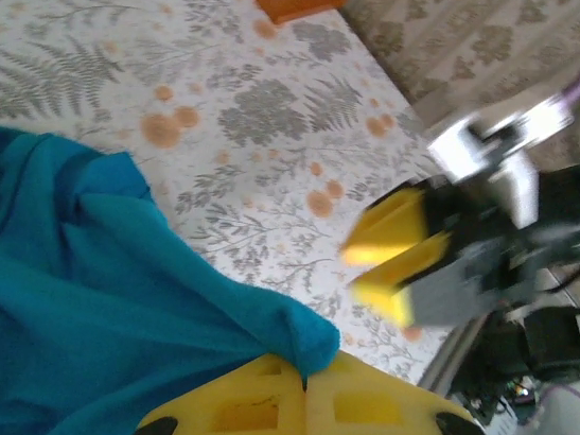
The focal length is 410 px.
(1) What's farther from the viewpoint: the surface at (200, 247) or the surface at (327, 238)? Tell me briefly.
Solution: The surface at (327, 238) lies farther out.
(2) what is distance of the surface at (5, 332) to the camera
A rough figure will do. Tell me briefly.
Solution: It's roughly 12 in from the lens.
(3) What distance is there between the surface at (327, 238) and the surface at (5, 332)? A rough figure will do. Tell me briefly.
Solution: Looks like 14 in.
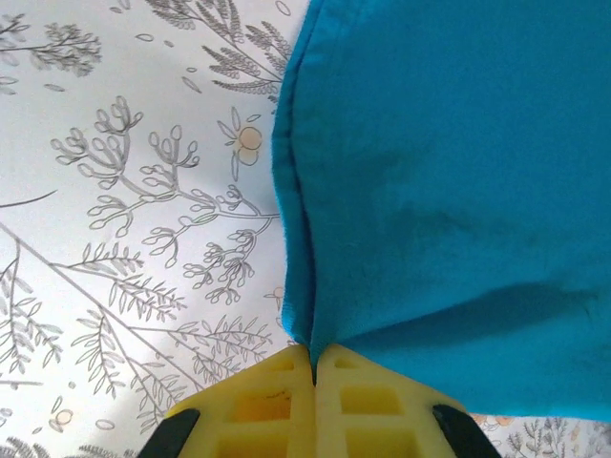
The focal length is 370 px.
(4) What's farther from the viewpoint: the surface at (85, 160) or the surface at (579, 202)? Tell me briefly.
Solution: The surface at (579, 202) lies farther out.
(5) what is distance of the surface at (165, 126) to the camera
A rough figure will do. Tell me briefly.
Solution: It's roughly 6 in from the lens.
(6) What distance is there between the surface at (338, 83) and the surface at (165, 126)? A rough figure will do. Tell me briefly.
Solution: Looks like 3 in.
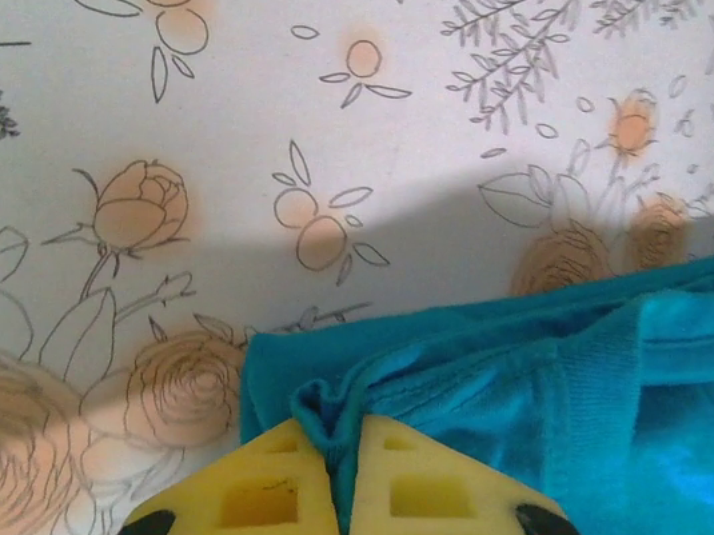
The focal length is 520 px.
(7) What's farther from the viewpoint: the surface at (211, 366) or the surface at (630, 230)? Tell me briefly.
Solution: The surface at (630, 230) lies farther out.
(8) what is distance of the surface at (262, 27) to the camera
A rough figure will do. Tell me briefly.
Solution: It's roughly 4 in from the lens.
(9) What distance is there between the surface at (630, 230) and the surface at (11, 315)? A rough figure will do. Tell me briefly.
Solution: Looks like 7 in.
